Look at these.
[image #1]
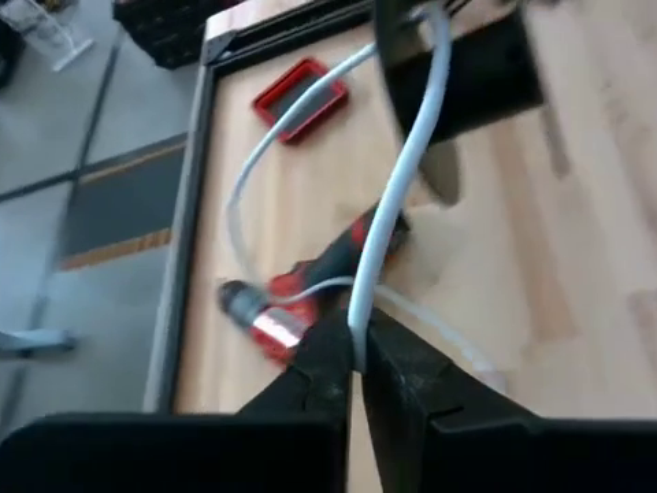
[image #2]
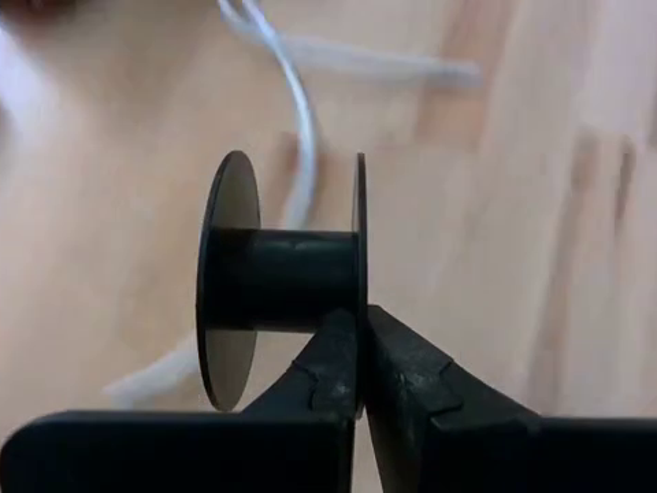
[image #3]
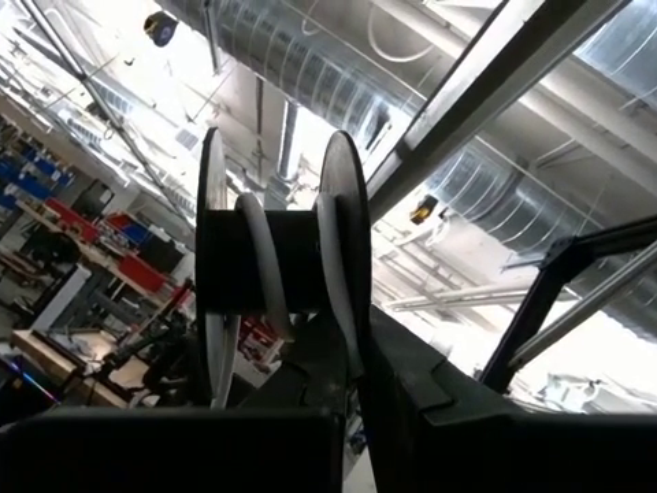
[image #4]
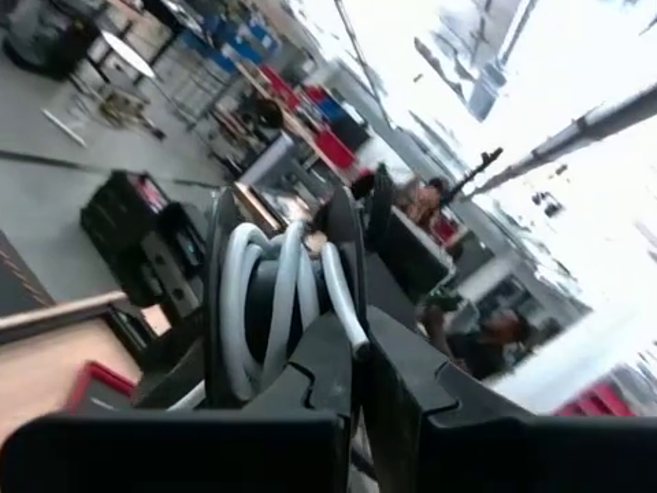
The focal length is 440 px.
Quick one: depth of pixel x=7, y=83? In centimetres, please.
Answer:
~285.9 centimeters
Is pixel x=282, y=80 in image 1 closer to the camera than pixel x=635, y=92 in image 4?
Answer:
Yes
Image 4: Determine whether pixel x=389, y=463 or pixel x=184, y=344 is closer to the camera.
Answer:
Pixel x=389, y=463
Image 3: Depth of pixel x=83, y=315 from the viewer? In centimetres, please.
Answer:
~350.8 centimeters
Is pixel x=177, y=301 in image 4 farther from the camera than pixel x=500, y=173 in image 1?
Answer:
No
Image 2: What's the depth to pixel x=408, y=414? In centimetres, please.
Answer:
~6.6 centimeters
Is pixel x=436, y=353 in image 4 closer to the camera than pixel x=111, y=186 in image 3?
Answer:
Yes
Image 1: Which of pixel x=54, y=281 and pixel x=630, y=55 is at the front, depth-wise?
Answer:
Pixel x=630, y=55
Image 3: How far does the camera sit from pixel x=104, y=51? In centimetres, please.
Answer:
~439.1 centimeters
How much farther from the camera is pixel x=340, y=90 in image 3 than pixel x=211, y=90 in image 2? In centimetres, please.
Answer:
226.4 centimeters
